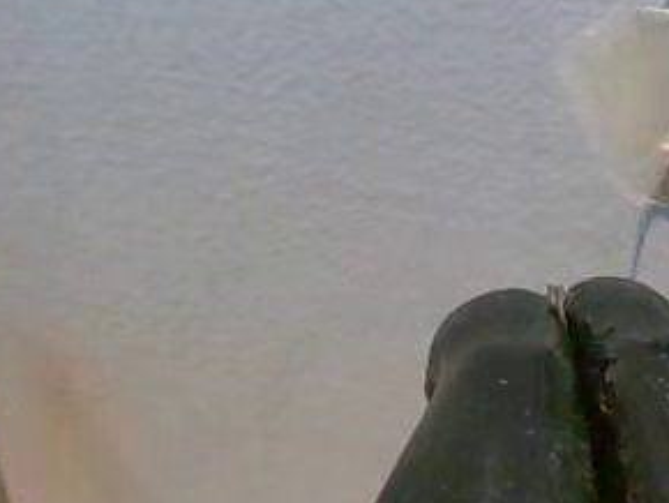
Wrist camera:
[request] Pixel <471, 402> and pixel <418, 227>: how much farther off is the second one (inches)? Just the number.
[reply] 4.1
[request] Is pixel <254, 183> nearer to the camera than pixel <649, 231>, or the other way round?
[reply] pixel <649, 231>
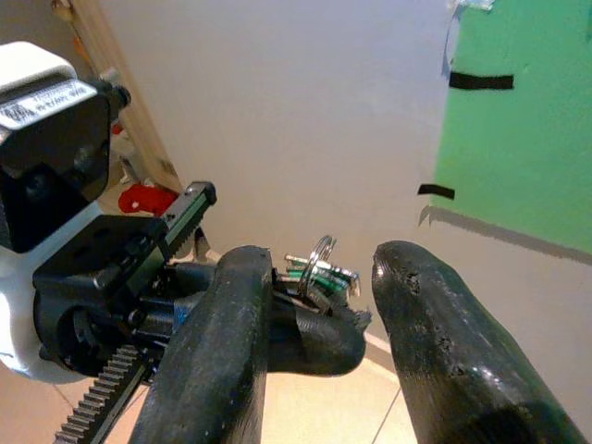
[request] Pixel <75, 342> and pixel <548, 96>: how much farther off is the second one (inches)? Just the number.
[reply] 7.7
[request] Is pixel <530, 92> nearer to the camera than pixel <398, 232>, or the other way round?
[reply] pixel <530, 92>
